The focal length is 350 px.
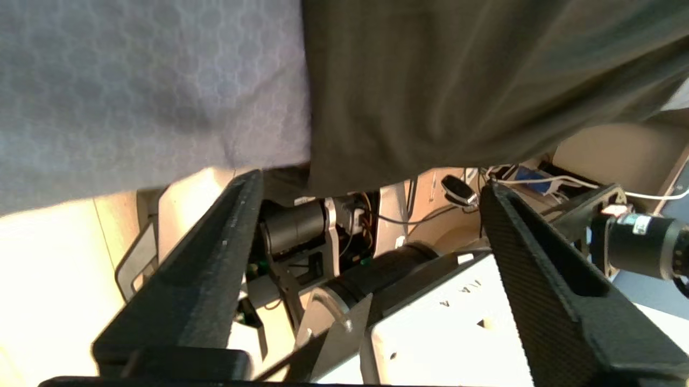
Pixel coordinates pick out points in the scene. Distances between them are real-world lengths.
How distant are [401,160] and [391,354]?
0.174 meters

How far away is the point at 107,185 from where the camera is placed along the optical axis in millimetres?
129

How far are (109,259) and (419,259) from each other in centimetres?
64.8

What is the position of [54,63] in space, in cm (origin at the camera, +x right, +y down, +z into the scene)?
(-7.2, -3.4, 8.7)

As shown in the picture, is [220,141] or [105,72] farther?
[220,141]

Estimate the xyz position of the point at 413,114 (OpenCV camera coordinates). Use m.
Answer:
(0.034, -0.041, 0.171)

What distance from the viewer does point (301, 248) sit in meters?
0.669

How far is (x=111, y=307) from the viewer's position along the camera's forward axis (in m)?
0.757

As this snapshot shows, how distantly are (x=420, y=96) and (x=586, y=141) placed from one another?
1.306 metres

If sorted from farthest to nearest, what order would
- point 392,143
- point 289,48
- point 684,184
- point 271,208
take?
1. point 684,184
2. point 271,208
3. point 392,143
4. point 289,48

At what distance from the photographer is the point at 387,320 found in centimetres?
30.3

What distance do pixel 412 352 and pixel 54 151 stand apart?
272 millimetres

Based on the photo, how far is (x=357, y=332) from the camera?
307mm

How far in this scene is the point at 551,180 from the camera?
4.294 feet

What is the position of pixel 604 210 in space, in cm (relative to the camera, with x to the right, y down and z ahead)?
(37.4, 1.9, 49.6)

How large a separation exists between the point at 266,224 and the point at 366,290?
28.4 centimetres

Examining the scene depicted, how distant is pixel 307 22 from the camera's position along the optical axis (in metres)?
0.119

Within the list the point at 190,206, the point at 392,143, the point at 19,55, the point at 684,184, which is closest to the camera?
the point at 19,55

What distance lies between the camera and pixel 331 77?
0.137 meters

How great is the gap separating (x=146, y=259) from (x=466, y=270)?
0.430 metres

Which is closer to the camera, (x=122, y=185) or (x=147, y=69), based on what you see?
(x=147, y=69)

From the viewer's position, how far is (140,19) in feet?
0.300

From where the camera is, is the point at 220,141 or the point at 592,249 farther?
the point at 592,249
